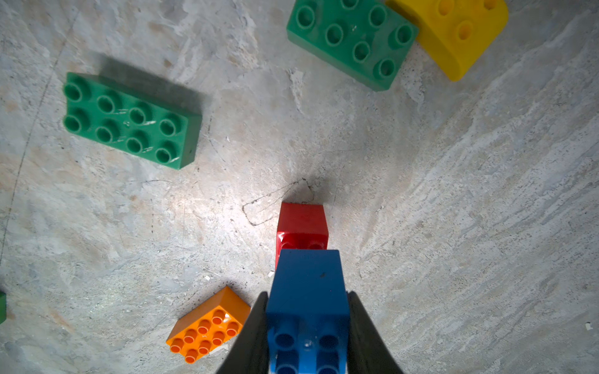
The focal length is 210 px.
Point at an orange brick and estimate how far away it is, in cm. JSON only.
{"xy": [204, 329], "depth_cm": 17.4}
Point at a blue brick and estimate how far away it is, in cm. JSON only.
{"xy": [306, 307], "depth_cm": 8.0}
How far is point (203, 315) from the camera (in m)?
0.173
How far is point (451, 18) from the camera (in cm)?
11.0
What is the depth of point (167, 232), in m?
0.167
